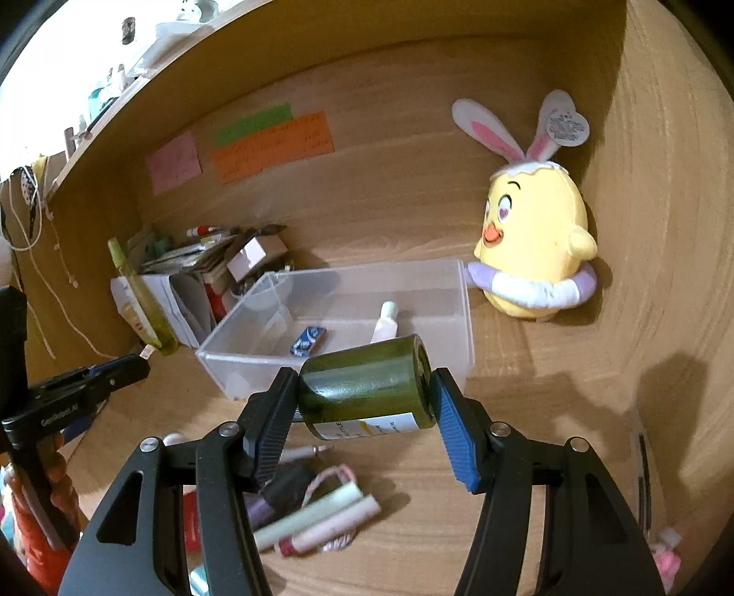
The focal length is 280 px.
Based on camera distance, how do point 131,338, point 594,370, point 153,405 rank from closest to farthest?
point 594,370 → point 153,405 → point 131,338

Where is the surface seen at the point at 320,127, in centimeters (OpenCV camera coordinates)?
(-5.8, -24.8, 33.9)

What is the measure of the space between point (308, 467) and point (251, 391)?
12.1 cm

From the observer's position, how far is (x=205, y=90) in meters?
0.263

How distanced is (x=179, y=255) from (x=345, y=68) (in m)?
0.372

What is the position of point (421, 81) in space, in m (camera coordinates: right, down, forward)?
(0.078, -0.290, 0.277)

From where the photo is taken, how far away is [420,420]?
3.93 inches

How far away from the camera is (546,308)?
0.728 ft

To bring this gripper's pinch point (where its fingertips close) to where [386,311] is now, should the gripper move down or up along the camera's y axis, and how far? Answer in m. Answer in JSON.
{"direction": "up", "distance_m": 0.029}

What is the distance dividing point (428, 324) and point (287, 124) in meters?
0.341

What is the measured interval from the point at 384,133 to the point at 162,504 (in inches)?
16.10

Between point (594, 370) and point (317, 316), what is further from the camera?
point (317, 316)

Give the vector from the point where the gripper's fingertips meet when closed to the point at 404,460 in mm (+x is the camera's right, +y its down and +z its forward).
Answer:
(34, 90, 74)

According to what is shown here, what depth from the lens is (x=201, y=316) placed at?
393mm

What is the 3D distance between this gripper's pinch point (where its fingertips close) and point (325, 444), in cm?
13.9

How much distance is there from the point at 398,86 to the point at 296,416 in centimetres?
38.4

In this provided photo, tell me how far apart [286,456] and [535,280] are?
0.896ft

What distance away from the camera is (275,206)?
420 mm

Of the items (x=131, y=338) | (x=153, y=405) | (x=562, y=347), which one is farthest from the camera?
(x=131, y=338)

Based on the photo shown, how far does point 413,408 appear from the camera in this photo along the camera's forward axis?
98mm

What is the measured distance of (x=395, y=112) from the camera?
311 millimetres

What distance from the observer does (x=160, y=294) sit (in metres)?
0.356

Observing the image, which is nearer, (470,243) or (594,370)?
(594,370)

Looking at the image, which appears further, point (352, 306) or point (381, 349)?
point (352, 306)

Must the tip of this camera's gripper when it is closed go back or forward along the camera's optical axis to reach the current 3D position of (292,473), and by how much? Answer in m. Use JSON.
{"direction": "forward", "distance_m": 0.056}

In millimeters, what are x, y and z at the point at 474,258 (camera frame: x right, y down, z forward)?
(171, -71, 405)

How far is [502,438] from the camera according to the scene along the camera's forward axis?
0.069m
